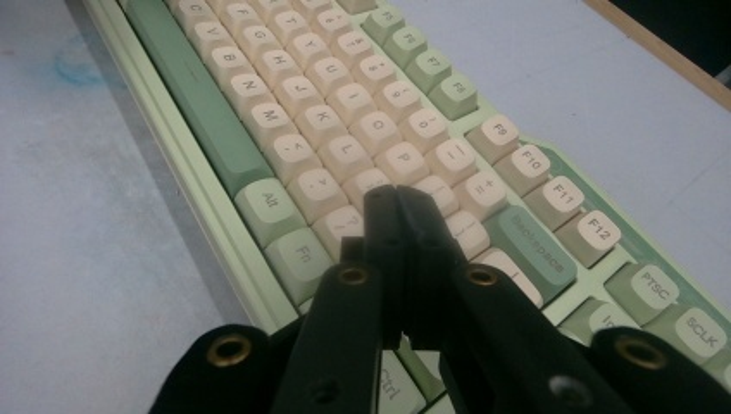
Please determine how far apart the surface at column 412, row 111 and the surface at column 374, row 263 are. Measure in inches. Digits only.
4.1
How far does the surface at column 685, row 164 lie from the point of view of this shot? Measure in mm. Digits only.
249
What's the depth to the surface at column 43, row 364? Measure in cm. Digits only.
11.5
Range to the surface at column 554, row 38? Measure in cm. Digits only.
30.1
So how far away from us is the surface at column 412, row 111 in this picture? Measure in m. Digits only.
0.166
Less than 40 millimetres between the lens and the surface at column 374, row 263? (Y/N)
N
